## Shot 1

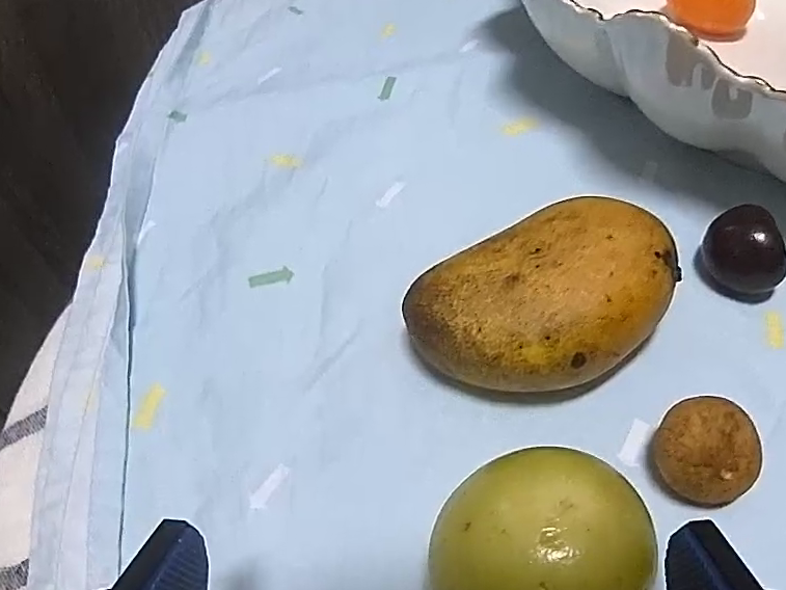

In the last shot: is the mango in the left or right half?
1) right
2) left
1
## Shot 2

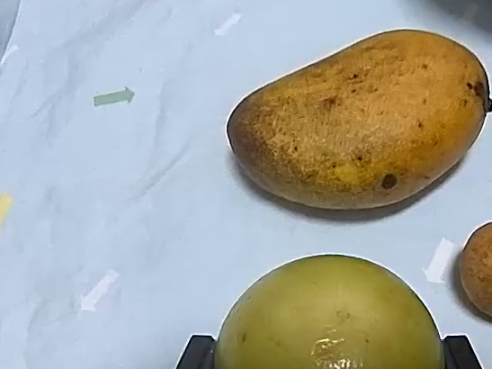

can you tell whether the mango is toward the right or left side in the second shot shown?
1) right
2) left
1
